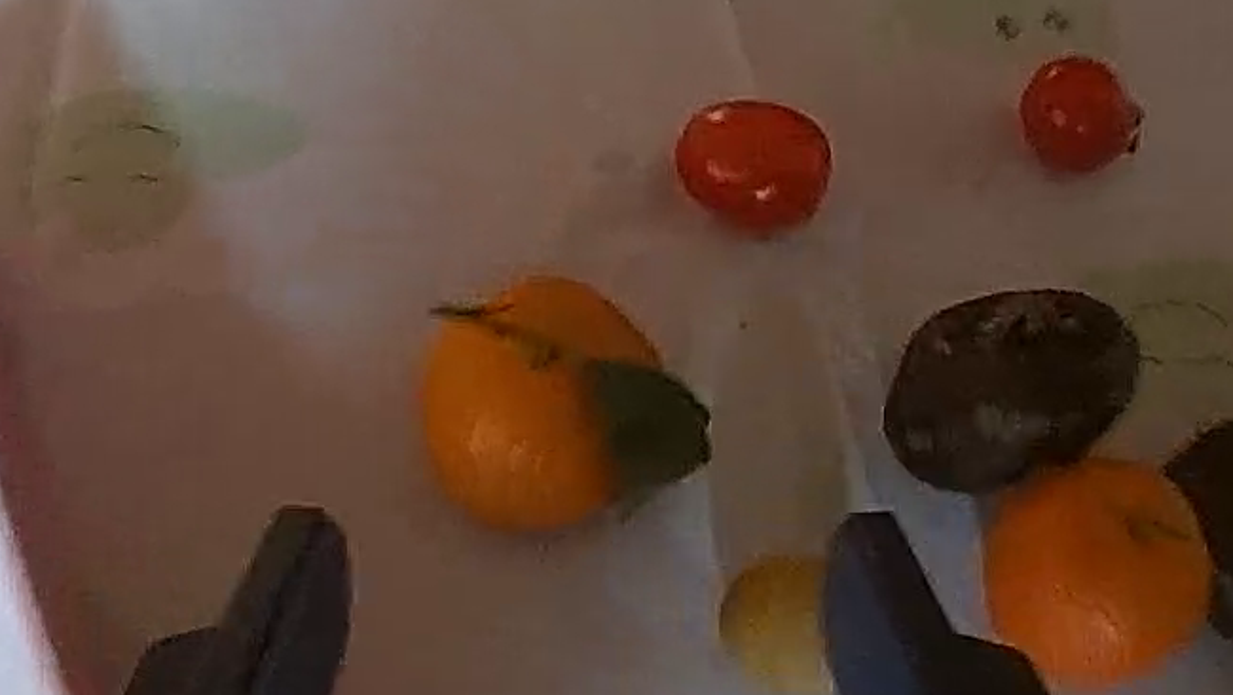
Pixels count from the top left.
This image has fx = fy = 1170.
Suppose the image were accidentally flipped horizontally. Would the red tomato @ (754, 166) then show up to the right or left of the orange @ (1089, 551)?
right
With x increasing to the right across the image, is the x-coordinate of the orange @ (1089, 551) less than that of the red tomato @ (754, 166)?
no
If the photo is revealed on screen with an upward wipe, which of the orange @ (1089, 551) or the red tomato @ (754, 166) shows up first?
the orange
